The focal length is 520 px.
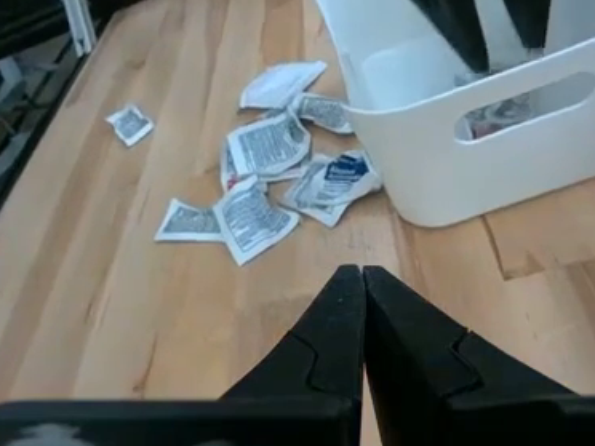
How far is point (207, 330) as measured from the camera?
0.27 m

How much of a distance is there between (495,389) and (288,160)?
0.28 meters

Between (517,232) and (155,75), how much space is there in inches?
15.54

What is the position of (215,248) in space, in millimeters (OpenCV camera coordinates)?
(-48, 15, 310)

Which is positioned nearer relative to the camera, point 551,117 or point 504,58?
point 551,117

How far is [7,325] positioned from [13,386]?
0.05 m

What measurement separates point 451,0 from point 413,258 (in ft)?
0.39

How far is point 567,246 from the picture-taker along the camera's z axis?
0.22 metres

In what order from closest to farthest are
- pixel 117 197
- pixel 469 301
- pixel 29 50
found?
1. pixel 469 301
2. pixel 117 197
3. pixel 29 50

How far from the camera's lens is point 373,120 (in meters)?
0.20

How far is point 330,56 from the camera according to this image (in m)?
0.41

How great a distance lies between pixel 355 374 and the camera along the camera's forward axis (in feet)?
0.21

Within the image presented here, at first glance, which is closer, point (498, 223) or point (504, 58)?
point (498, 223)

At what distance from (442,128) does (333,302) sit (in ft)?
0.44

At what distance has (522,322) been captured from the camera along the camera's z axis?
0.21 meters

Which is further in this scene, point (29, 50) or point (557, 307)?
point (29, 50)

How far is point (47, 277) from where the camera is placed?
35.4 cm

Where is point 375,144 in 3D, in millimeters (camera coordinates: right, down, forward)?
(33, -33, 215)

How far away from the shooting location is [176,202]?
35.1cm

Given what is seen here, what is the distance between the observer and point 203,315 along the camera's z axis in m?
0.28

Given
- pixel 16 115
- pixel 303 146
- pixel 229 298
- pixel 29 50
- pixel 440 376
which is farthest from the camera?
pixel 16 115

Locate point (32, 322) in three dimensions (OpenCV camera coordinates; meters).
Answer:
(-0.163, 0.061, 0.330)

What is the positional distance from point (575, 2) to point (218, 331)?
0.844 feet
